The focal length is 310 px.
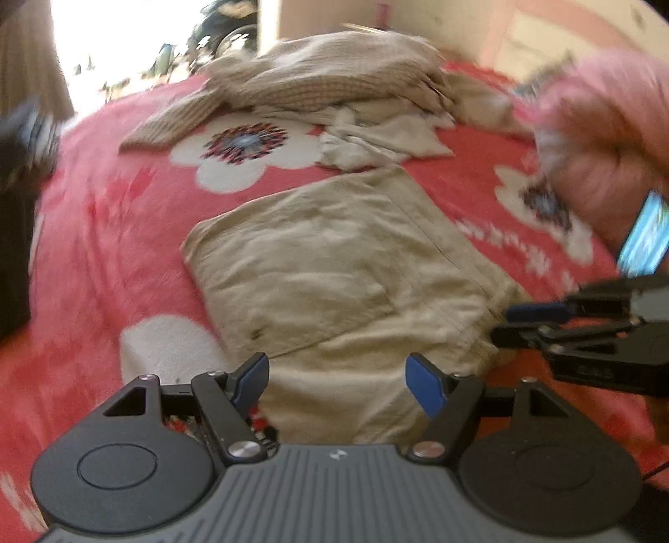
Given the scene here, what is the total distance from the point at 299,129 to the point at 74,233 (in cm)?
35.0

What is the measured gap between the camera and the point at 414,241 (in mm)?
248

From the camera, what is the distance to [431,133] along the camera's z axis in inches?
17.74

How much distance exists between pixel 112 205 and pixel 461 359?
400mm

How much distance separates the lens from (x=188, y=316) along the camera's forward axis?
229mm

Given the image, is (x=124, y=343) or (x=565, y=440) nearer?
(x=565, y=440)

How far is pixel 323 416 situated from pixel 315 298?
3.03 inches

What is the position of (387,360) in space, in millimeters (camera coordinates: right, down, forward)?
(31, 45, 188)

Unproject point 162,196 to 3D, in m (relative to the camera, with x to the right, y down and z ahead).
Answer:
(-0.204, -0.107, 0.318)

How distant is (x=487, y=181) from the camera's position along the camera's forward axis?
1.363ft

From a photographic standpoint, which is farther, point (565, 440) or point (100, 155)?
point (100, 155)

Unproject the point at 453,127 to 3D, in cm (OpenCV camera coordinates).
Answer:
(22.8, -31.2, 52.9)

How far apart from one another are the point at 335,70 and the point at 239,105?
0.172 meters

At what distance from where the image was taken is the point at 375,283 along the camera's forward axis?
219mm

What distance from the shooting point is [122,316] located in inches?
8.58

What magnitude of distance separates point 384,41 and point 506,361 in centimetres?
58.0

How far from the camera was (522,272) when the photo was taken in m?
0.298

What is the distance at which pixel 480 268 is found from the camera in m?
0.237

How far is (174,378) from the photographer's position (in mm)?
193

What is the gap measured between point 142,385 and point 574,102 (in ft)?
1.853

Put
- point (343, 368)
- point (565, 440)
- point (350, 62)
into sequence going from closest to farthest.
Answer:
point (565, 440)
point (343, 368)
point (350, 62)

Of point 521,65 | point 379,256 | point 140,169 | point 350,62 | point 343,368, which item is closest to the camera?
point 343,368
